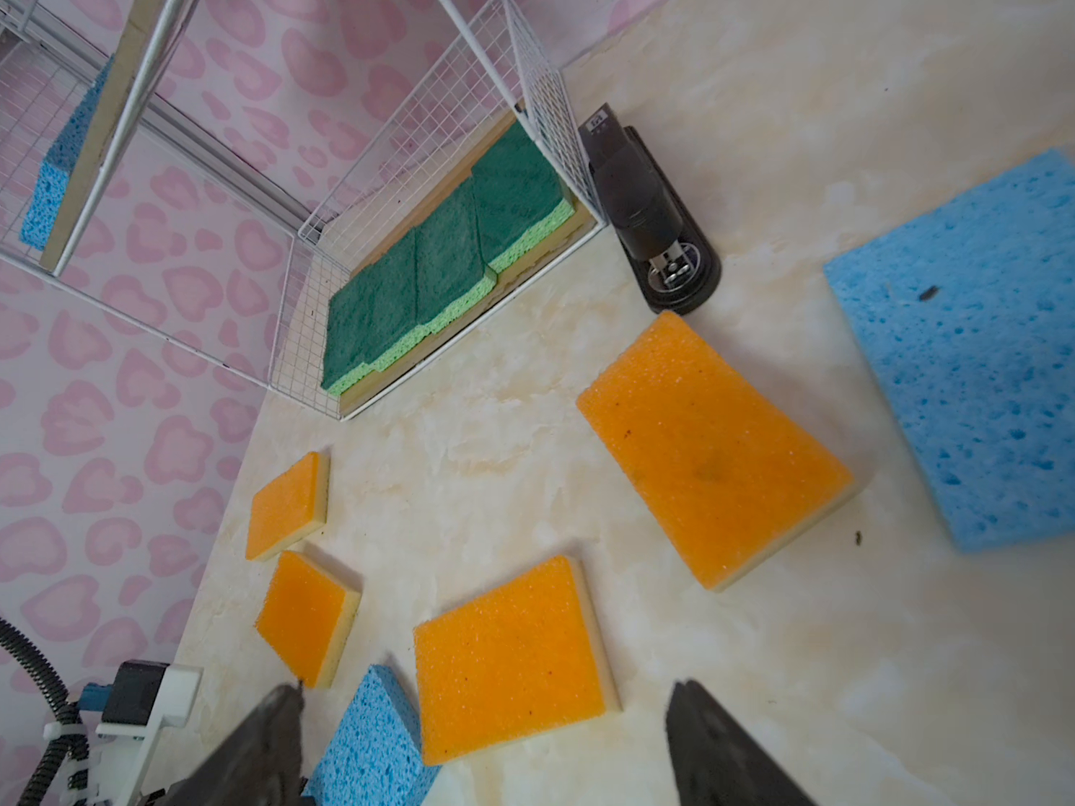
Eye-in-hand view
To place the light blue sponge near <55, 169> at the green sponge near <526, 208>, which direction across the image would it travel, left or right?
Right.

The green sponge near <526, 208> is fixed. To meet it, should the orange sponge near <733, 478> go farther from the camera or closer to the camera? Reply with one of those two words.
Farther.

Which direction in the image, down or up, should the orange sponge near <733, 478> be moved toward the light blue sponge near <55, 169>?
Up.

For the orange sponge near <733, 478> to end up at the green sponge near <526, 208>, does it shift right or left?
Left.

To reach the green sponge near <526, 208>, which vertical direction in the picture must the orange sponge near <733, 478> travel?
Up.

